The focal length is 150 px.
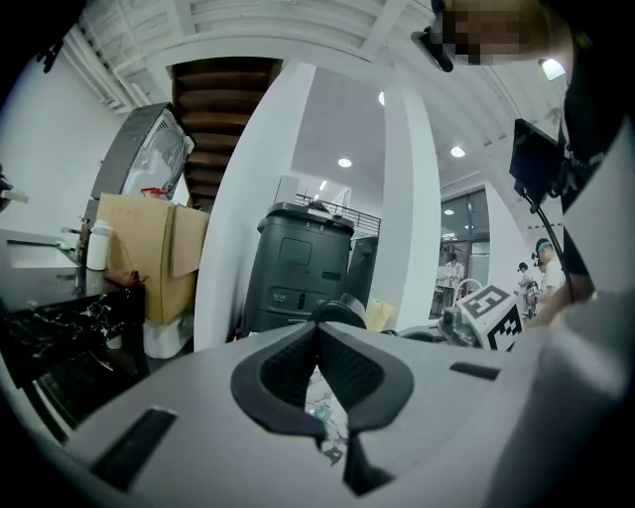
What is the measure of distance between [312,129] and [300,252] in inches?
198.05

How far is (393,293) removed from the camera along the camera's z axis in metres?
0.590

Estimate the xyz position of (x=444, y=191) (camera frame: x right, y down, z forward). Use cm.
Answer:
(509.7, -236.8, 459.5)

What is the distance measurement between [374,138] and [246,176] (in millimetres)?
5023

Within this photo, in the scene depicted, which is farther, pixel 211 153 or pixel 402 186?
pixel 211 153

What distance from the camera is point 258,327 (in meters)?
0.706

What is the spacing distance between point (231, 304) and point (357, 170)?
6385mm

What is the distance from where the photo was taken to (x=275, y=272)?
0.737 metres

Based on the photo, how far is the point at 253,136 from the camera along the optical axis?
2.101 ft

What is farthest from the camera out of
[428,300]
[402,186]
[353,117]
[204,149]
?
[353,117]

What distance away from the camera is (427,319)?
1.843 feet

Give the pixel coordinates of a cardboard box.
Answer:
(149, 252)

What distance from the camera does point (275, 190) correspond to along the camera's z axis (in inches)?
70.85

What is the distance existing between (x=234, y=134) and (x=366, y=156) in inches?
188.69

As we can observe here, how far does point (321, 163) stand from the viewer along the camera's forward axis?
18.011 feet

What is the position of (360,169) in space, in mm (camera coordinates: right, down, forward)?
(1808, -3363, 5491)

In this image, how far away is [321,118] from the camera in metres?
3.519

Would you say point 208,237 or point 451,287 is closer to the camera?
point 208,237

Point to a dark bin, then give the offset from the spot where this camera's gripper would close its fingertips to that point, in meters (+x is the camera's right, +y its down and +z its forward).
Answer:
(297,267), offset (-0.105, 0.027, 0.645)
